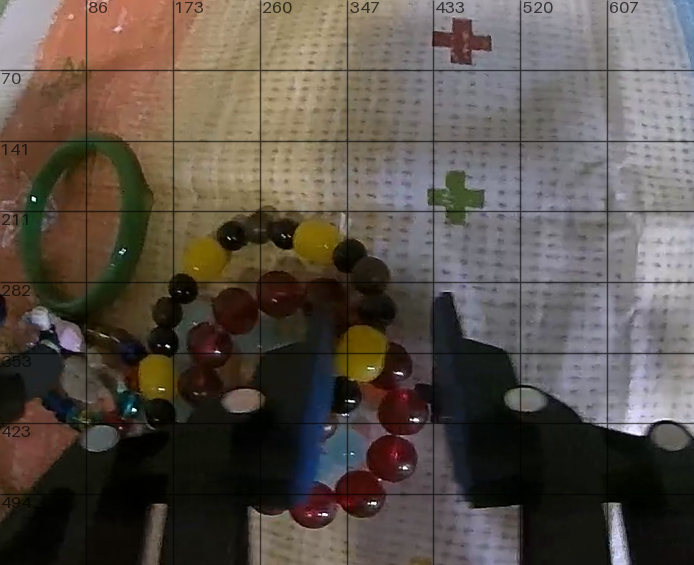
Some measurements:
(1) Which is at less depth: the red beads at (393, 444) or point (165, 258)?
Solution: the red beads at (393, 444)
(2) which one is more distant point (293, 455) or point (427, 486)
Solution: point (427, 486)
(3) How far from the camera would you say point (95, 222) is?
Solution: 17.1 cm
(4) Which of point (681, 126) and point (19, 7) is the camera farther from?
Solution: point (19, 7)
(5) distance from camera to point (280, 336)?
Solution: 14.1 cm
